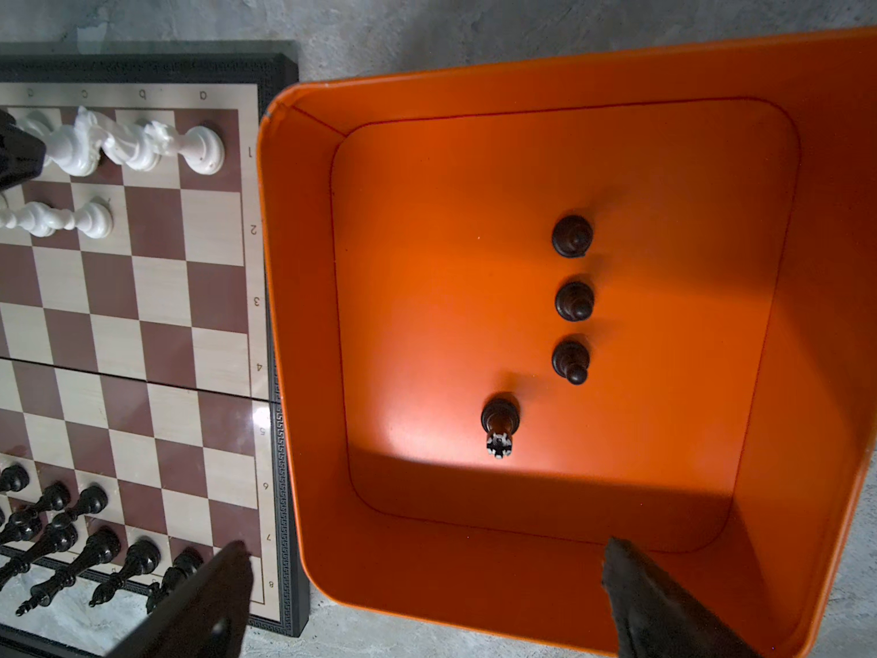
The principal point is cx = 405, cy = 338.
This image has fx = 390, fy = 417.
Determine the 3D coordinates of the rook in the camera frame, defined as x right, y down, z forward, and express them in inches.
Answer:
1.3, 1.3, 6.9
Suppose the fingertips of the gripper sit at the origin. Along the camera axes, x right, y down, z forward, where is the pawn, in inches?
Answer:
2.3, -3.4, 2.2
